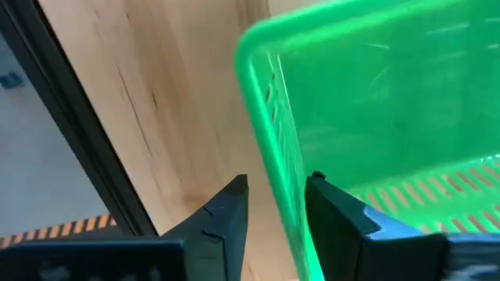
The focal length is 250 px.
To grab the green basket located at 375,117, do I steer left or right?
Answer: right
Forward distance along the gripper's axis, fingertips to the green basket located at 375,117 in cm? Leave out the unit.
Answer: 3.4
